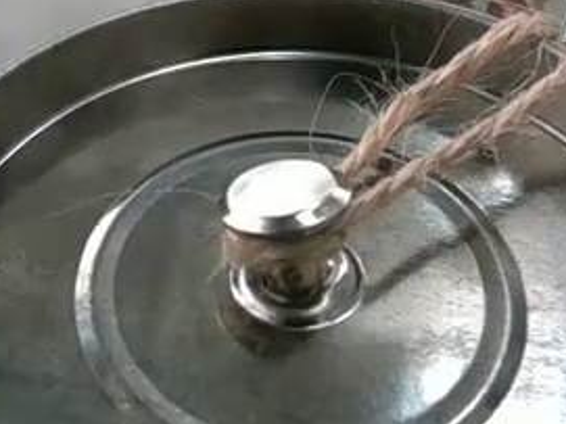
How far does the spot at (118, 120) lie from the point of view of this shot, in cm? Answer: 11.7 centimetres
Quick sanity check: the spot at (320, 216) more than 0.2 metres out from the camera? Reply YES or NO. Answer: NO
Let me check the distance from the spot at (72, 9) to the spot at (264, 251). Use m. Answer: 2.277 metres
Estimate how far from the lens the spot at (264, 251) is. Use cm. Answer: 8.6 centimetres
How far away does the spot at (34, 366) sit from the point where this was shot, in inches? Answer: 3.4 inches
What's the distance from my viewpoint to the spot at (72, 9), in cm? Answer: 216.1 centimetres
